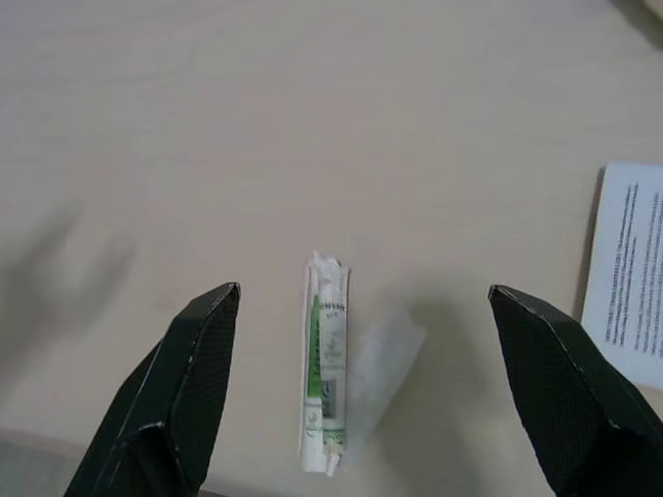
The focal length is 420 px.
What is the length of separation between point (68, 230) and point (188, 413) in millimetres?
423

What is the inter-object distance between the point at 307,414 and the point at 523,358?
8.67 inches

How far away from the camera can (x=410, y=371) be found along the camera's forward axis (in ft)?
0.900

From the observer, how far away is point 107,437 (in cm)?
6.3

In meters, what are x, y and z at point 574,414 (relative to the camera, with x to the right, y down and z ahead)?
(0.042, 0.030, 0.073)

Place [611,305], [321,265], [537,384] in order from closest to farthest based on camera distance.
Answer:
[537,384] → [611,305] → [321,265]

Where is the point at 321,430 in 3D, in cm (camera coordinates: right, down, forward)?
(-0.7, 12.4, 28.0)

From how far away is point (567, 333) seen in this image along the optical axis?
8.1 cm

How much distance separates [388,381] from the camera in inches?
10.58

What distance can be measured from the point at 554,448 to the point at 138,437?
0.073 meters

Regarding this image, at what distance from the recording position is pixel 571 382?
75 mm

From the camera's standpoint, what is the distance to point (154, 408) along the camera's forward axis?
0.217 ft

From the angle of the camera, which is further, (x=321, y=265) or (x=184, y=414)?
(x=321, y=265)

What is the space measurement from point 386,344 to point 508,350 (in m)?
0.183

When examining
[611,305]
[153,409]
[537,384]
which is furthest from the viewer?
[611,305]

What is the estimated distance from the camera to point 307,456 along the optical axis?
0.279 m

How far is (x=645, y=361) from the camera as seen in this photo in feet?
0.800

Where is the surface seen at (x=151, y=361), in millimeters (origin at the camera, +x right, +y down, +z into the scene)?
(-32, 21, 75)

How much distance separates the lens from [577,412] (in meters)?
0.073

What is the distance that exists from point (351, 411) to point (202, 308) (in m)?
0.212

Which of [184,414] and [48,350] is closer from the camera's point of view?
[184,414]

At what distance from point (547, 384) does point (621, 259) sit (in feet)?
0.773

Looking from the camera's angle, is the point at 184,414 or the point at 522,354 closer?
the point at 184,414
